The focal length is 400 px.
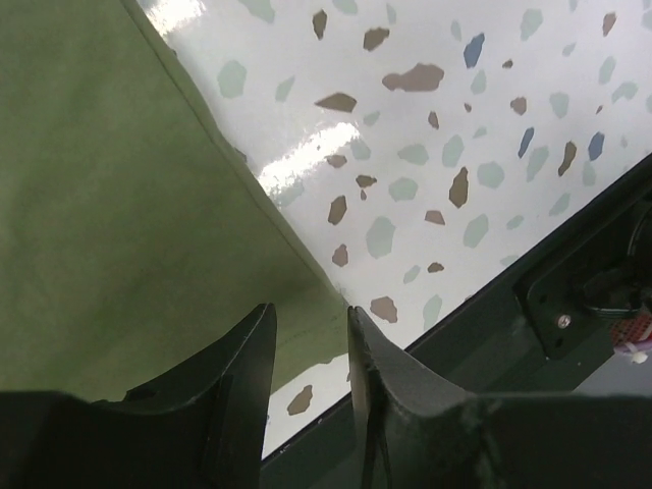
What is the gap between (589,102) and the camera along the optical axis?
0.719ft

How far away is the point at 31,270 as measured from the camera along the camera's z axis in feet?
0.485

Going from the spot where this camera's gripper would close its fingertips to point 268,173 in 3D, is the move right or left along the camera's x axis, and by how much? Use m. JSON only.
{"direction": "left", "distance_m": 0.019}

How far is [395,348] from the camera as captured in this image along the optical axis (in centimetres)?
10.0

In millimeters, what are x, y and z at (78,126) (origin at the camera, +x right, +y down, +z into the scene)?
(-91, -43, 140)

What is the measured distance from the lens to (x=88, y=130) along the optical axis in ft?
0.464

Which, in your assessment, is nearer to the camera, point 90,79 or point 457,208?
point 90,79

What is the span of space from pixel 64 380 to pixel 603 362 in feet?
1.098

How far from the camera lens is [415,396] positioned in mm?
70

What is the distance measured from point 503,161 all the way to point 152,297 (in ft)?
0.608

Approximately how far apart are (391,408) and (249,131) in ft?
0.432

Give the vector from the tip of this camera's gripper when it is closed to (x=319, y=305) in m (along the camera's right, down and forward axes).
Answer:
(0.002, 0.004, 0.047)

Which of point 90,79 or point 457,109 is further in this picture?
point 457,109

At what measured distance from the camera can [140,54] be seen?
14.0 cm

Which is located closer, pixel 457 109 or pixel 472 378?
pixel 457 109

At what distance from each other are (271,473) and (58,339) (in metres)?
0.129

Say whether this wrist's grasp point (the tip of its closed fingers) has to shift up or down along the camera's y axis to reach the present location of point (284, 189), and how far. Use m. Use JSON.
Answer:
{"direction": "up", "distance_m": 0.050}

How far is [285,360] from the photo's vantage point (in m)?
0.197

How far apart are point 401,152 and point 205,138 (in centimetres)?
8.9

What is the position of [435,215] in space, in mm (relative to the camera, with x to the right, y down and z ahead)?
(53, -17, 206)

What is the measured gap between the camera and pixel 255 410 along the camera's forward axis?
0.106 meters

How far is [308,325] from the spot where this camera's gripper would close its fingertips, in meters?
0.050

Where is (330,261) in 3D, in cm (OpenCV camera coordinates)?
(-0.1, 0.7, 19.3)

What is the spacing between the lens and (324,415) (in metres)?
0.219

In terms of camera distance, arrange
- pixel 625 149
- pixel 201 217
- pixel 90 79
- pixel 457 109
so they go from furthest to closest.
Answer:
pixel 625 149 → pixel 457 109 → pixel 201 217 → pixel 90 79

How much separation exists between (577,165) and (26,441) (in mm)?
267

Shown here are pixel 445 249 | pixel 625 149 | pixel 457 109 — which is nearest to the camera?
pixel 457 109
